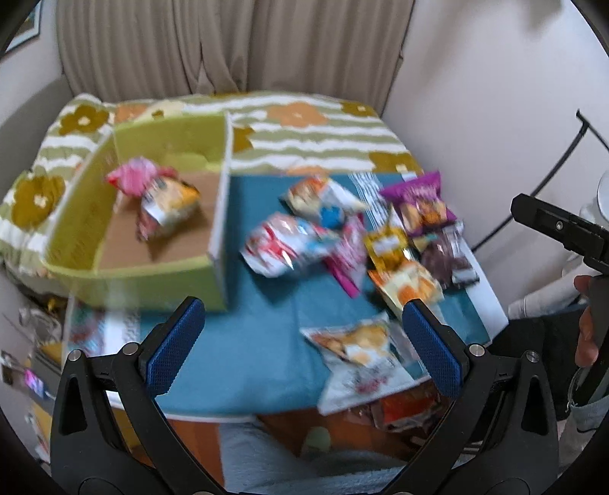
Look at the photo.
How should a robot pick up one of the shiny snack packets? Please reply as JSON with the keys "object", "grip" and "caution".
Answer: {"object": "snack packet", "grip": "pinch gently by an edge or a loose fold", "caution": "avoid squeezing hard, as the packet could burst or its contents could be crushed"}
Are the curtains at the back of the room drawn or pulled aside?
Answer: Drawn
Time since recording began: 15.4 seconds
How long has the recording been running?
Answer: 15.4 seconds
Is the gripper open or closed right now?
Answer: Open
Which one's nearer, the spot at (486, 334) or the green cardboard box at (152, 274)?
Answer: Checking the spot at (486, 334) against the green cardboard box at (152, 274), the one with less depth is the green cardboard box at (152, 274).
